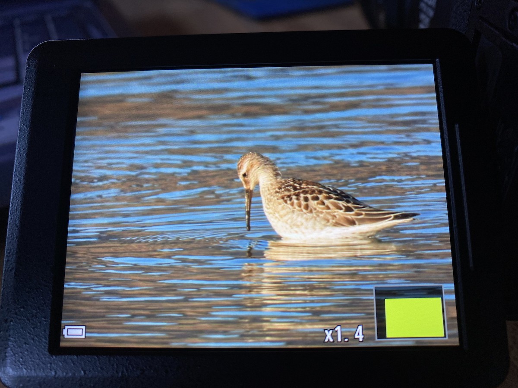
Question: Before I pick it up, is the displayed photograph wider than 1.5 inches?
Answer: Yes

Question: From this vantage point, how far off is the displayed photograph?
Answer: 4 inches

